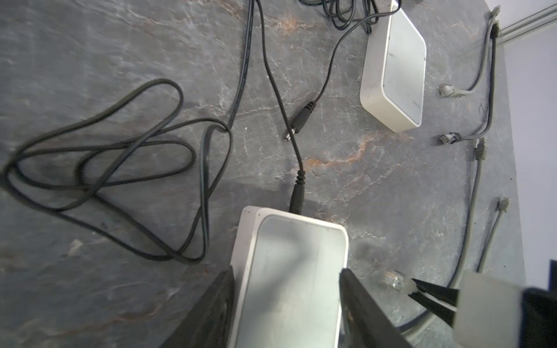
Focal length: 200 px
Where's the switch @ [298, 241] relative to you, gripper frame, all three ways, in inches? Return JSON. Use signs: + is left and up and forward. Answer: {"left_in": -0.4, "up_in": 0.3, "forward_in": 0.8}
